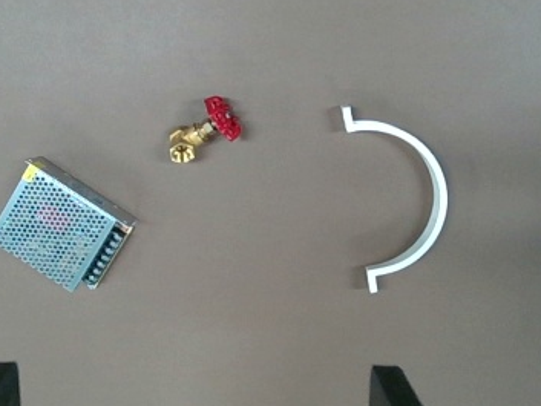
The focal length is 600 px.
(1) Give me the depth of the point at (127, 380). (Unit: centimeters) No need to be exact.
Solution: Approx. 69 centimeters
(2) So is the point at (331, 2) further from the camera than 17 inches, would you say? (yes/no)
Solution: Yes
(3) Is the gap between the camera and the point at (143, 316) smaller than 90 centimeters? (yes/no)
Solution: Yes
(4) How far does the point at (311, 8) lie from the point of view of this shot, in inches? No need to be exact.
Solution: Approx. 24 inches
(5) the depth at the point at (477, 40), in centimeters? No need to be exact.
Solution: Approx. 61 centimeters
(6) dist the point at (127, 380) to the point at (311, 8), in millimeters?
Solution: Approx. 467 millimeters
